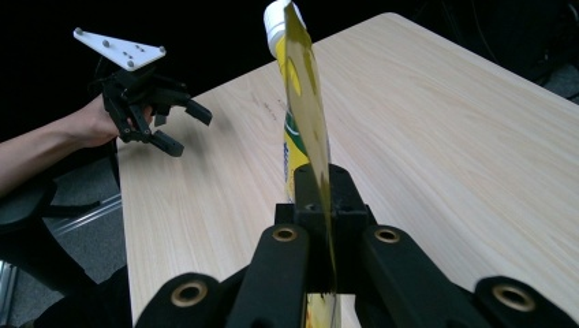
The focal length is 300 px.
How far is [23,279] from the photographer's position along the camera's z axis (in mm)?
1171

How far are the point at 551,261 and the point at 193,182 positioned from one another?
423 mm

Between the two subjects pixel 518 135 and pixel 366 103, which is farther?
pixel 366 103

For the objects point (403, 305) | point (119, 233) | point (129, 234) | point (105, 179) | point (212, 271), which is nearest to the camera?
point (403, 305)

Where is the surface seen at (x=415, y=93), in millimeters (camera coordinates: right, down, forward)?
(194, -107, 453)

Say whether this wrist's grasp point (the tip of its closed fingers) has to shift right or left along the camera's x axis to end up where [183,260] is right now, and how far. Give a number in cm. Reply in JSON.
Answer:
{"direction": "left", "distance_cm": 13.6}

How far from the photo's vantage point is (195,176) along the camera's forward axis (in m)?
0.440

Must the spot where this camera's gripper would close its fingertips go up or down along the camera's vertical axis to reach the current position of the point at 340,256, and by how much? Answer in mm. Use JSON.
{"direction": "down", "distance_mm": 18}

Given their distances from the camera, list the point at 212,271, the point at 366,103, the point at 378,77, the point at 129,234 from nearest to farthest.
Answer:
1. the point at 212,271
2. the point at 129,234
3. the point at 366,103
4. the point at 378,77

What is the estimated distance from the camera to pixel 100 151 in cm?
128.6

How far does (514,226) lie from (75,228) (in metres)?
1.530

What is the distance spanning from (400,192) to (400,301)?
0.324m

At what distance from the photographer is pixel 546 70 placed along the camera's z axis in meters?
1.240

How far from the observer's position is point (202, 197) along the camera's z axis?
412mm

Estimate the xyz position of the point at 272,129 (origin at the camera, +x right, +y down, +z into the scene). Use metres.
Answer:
(-0.026, -0.055, 0.470)

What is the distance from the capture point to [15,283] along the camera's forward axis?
3.833 ft

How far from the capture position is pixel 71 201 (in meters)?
1.389

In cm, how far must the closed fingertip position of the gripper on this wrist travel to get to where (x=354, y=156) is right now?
30.0

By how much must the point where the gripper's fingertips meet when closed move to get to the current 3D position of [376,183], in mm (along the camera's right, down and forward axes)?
(99, 18, 256)

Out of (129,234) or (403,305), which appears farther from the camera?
(129,234)

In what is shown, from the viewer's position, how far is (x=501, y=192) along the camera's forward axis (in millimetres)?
330

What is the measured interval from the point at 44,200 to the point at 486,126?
633 mm

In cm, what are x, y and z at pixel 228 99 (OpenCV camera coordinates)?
(-11.1, -11.9, 54.6)

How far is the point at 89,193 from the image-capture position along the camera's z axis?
55.03 inches

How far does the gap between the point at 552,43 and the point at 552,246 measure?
135.1 cm

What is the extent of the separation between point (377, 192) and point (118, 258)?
1.154 m

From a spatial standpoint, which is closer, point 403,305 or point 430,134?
point 403,305
